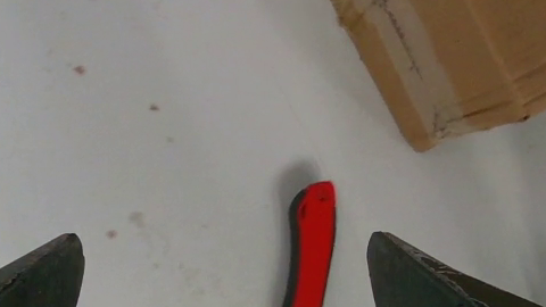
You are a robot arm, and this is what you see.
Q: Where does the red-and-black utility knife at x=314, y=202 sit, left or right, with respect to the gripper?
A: right
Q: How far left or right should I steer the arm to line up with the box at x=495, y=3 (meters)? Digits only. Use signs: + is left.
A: -0.184
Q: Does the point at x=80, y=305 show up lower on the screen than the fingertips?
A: yes
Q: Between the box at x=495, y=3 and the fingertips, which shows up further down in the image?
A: the fingertips
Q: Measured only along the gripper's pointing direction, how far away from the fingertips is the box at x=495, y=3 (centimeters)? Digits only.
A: 22.7
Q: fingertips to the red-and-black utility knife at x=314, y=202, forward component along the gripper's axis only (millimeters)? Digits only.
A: 166
